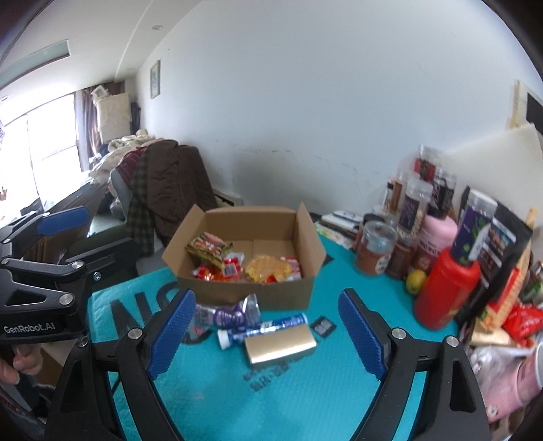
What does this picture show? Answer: The picture shows a gripper's view of a turquoise tabletop in a white-walled room, with a box of packets, several loose items and a cluster of jars and bottles.
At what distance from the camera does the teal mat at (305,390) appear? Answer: Approximately 9.2 inches.
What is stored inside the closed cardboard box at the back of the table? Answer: The cardboard box at the back is open rather than closed, and it holds several colourful packets.
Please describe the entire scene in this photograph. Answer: A cardboard box containing colourful packets stands on a turquoise surface, with a few more items lying in front of it. Jars and bottles, some with pink or red parts, are gathered on the right, while dark garments hang over something on the left near a bright window. Black gripper parts enter the view from the left and from the bottom, and a plain white wall rises behind everything.
